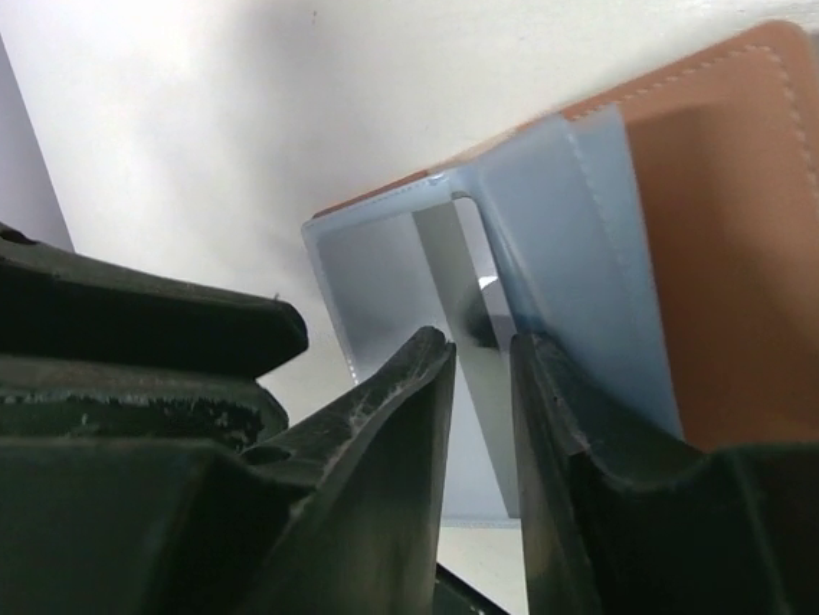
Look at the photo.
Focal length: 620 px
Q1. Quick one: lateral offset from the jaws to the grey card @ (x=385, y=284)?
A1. Left 27 mm

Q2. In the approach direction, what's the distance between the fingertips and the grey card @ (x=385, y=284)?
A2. Around 24 mm

